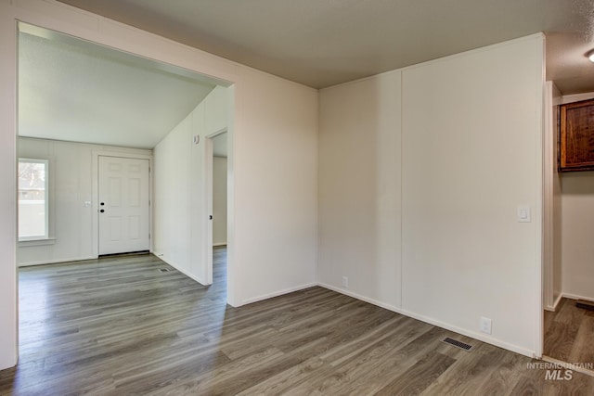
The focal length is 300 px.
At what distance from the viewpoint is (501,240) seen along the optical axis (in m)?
2.56

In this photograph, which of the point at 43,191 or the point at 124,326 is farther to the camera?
the point at 43,191

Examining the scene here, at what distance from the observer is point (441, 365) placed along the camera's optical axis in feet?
7.36

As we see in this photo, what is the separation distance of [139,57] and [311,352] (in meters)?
2.85

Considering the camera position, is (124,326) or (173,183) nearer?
(124,326)

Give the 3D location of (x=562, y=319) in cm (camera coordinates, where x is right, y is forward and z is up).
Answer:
(271, 308, -124)

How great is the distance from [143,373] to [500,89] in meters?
3.55

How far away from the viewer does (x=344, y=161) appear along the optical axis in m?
3.76

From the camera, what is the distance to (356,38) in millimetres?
2615

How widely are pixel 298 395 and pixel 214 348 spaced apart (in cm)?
88

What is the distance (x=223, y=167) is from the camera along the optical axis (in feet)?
25.1

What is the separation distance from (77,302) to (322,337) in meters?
2.86

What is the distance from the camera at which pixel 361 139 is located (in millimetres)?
3570

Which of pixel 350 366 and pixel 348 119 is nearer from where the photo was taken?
pixel 350 366

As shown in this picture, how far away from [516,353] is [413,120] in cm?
222

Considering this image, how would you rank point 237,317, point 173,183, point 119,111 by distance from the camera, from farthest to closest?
point 173,183 → point 119,111 → point 237,317

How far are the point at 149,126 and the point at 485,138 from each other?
16.3 ft

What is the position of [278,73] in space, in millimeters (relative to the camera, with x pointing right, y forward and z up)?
(-211, 3529, 1448)

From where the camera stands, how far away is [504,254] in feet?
8.38

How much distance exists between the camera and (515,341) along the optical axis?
2.47 meters

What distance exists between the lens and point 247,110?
11.1 feet

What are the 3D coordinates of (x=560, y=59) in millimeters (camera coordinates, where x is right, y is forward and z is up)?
(2465, 2840, 1296)

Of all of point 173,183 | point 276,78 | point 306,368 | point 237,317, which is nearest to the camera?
point 306,368
